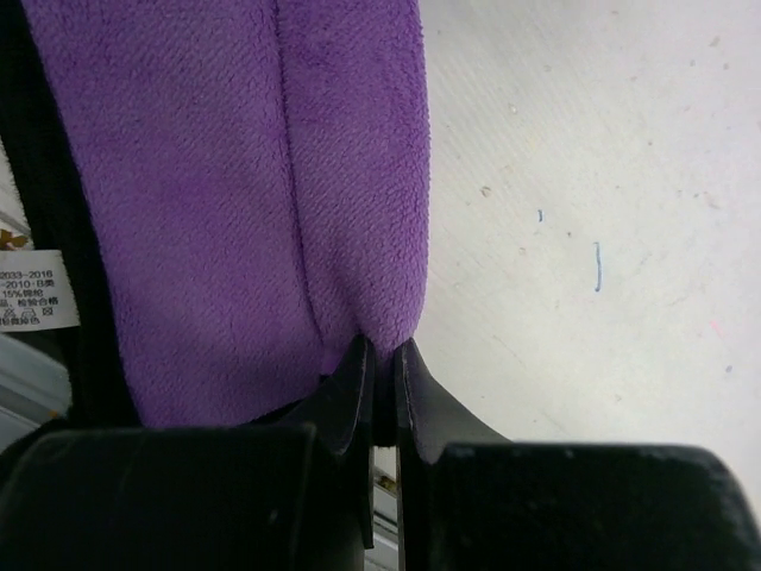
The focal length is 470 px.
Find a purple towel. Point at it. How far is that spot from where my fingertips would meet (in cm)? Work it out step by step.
Where the fingertips would meet: at (385, 349), depth ≈ 14.9 cm
Purple towel: at (250, 136), depth ≈ 13.7 cm
Ahead = object depth - fingertip depth = 13.7 - 14.9 = -1.2 cm
Right of the fingertips ≈ -4.0 cm
Down from the fingertips ≈ -6.4 cm
Straight-line distance = √(ahead² + right² + down²) = √((-1.2)² + (-4.0)² + (-6.4)²) = 7.6 cm
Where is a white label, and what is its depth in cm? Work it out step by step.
Location: (36, 290)
Opposite edges: (37, 251), (39, 328)
Size in the image = √((39 - 37)² + (328 - 251)²) = 77 px
Real size ≈ 2.1 cm
Depth = focal length · real size / size in the image = 470 · 2.1 / 77 = 12.8 cm
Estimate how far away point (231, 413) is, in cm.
14.8
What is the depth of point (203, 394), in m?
0.145
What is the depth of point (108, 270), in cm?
13.2
